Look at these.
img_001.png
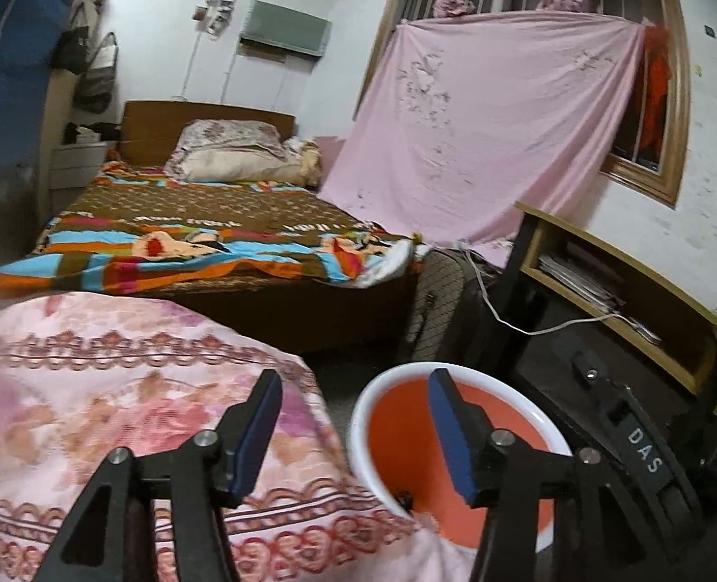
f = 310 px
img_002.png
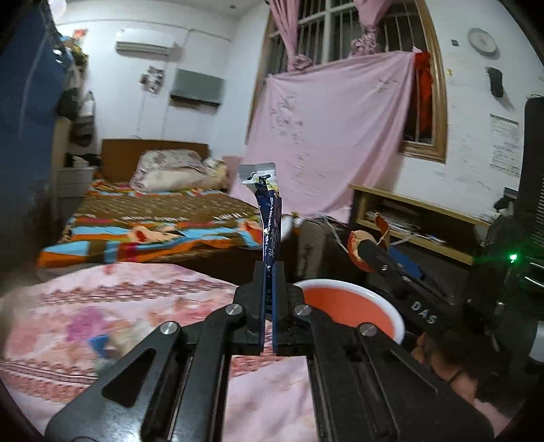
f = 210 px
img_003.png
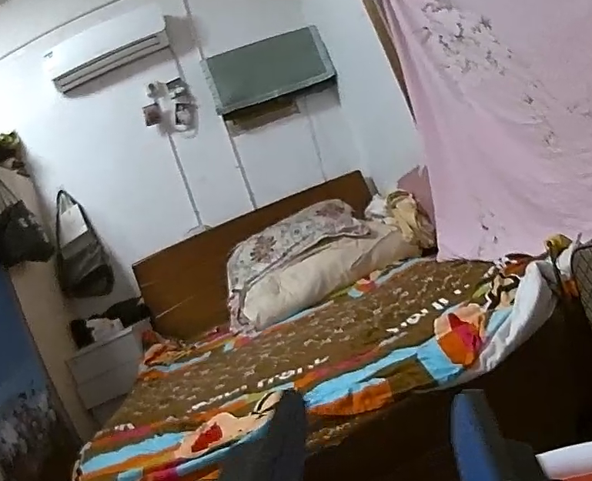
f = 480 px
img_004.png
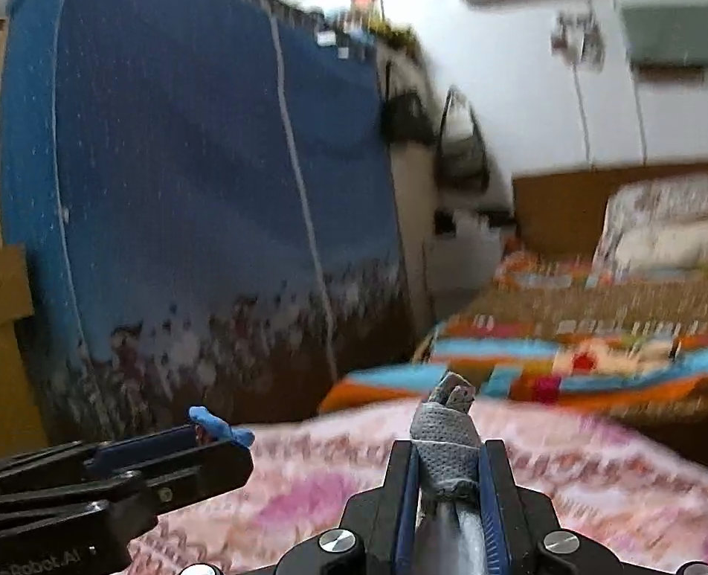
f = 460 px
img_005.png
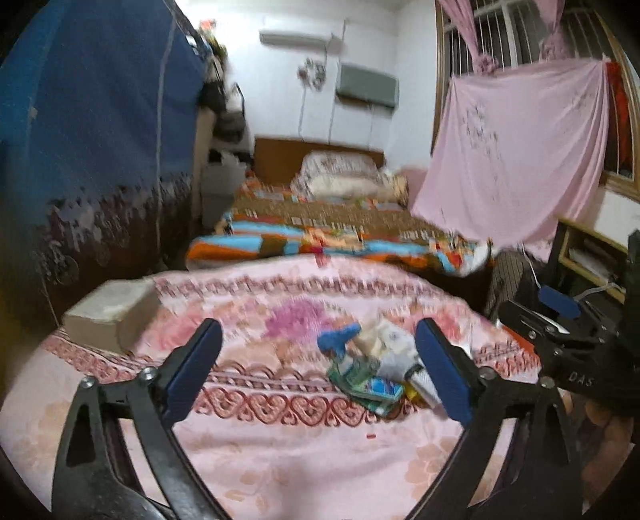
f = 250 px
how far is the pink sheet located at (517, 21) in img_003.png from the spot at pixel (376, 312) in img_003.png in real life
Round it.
Approx. 94 cm
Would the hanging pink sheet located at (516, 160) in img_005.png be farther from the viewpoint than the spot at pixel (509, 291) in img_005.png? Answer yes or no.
Yes
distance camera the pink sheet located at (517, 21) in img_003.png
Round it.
Approx. 108 cm
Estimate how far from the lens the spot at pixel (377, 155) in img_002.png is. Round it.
Approx. 101 cm
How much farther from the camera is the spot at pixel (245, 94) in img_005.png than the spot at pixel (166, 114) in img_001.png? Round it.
43 cm
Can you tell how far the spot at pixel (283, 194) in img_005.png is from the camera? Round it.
Approx. 200 cm
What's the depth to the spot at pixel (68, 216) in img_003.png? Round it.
Approx. 259 cm
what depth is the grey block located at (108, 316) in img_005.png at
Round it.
Approx. 17 cm
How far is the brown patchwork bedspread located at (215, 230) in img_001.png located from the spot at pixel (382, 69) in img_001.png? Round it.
Approx. 138 cm
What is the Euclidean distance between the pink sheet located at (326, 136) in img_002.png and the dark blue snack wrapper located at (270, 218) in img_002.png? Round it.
Approx. 132 cm
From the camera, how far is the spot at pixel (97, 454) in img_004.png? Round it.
Approx. 17 cm
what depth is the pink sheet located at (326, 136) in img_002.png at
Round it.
Approx. 129 cm
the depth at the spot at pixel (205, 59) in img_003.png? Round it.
Approx. 271 cm
